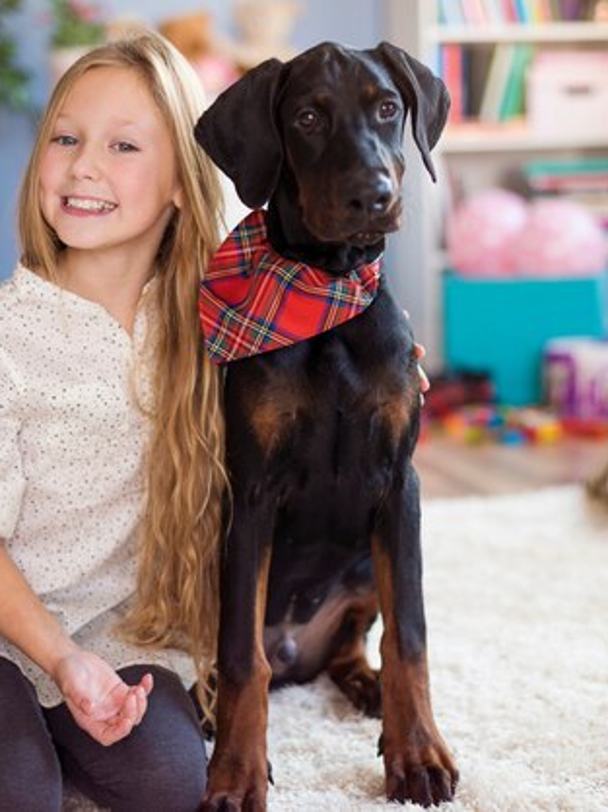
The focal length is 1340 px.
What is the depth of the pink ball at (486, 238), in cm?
460.9
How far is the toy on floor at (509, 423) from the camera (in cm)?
414.5
